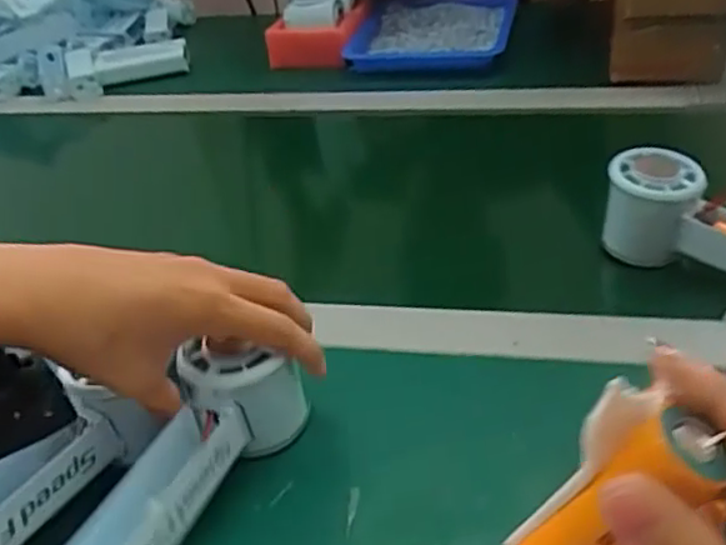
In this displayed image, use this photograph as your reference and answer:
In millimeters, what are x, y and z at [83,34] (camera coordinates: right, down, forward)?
(-343, -294, 949)

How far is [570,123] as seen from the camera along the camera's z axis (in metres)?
1.053

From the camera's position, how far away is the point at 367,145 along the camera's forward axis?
1123 mm

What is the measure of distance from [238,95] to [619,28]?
1.276 ft

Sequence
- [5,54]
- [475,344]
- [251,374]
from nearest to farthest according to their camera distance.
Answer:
1. [251,374]
2. [475,344]
3. [5,54]

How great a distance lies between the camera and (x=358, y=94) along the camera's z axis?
78.8 cm

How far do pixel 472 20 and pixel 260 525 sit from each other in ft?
2.195

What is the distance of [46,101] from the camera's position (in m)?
0.857

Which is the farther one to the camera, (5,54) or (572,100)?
(5,54)

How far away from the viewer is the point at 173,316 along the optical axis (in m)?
0.329

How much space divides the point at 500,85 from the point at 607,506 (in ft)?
2.100

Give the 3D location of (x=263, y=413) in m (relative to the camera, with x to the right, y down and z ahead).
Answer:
(-0.049, 0.069, 0.376)

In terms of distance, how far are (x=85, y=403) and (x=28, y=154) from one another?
0.687m

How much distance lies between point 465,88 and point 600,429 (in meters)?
0.631

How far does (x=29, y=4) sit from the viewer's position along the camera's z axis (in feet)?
3.017

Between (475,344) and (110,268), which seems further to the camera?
(475,344)

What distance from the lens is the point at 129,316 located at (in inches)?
12.62

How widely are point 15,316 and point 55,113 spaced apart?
23.90 inches

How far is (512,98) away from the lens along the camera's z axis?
72.7 centimetres

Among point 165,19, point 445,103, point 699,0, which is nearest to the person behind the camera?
point 699,0

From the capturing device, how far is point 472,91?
2.475 feet

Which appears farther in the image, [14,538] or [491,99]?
[491,99]

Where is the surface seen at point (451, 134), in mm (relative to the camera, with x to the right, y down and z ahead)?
(131, -202, 1100)
